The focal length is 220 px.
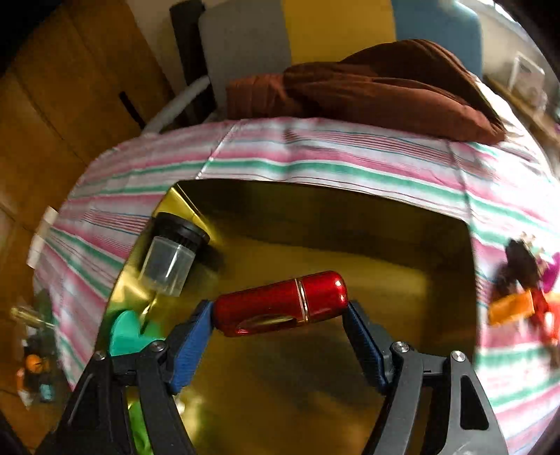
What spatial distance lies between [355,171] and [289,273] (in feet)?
0.45

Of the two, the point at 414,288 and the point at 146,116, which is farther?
the point at 146,116

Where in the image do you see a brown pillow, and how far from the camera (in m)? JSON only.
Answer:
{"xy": [381, 88], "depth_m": 0.215}

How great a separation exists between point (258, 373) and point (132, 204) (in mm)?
324

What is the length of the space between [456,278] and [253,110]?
365 mm

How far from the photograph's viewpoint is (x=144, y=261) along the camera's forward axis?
0.16m

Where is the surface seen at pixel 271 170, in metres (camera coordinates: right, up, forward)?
(-0.008, 0.090, 0.250)

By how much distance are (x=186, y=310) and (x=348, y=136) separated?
0.28 m

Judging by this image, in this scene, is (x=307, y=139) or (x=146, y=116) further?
(x=146, y=116)

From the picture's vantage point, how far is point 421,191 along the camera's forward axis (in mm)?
193

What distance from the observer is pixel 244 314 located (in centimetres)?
10.3

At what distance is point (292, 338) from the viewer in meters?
0.15

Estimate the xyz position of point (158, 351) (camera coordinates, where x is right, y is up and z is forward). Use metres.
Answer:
(-0.046, -0.040, 0.065)

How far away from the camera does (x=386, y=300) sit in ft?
0.49

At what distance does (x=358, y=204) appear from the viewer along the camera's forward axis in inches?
5.99

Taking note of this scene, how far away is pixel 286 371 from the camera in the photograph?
0.14 meters

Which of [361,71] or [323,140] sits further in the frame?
[361,71]

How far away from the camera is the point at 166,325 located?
179mm
